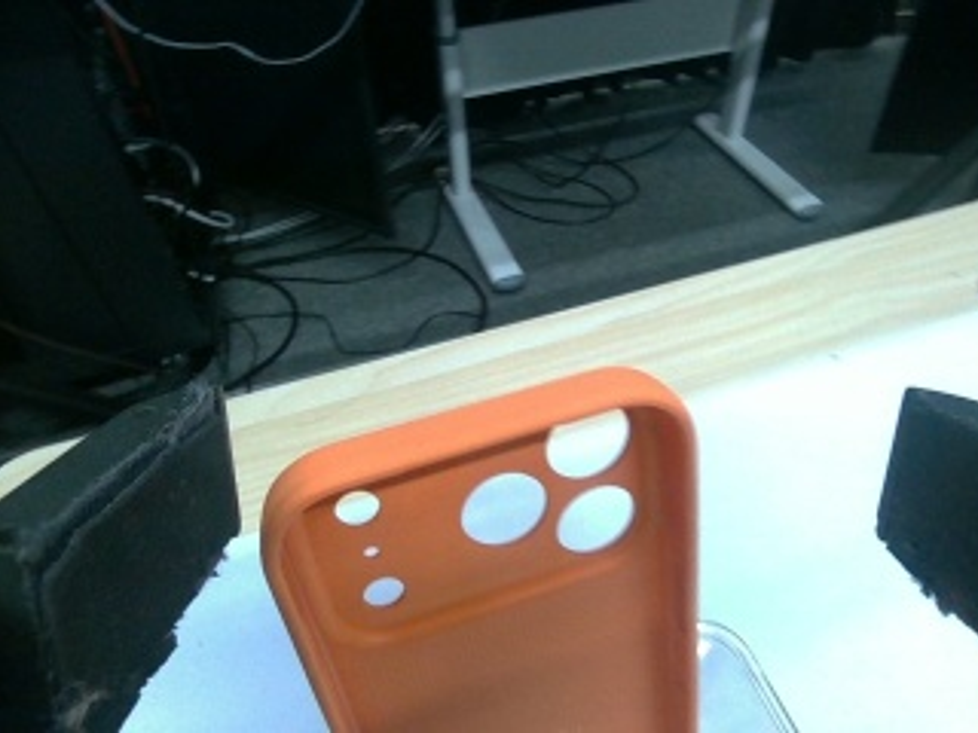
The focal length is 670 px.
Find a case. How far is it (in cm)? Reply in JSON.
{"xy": [493, 597], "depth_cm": 13.2}
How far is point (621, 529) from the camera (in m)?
0.13
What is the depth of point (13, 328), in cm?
105.7
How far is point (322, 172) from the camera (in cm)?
129.3
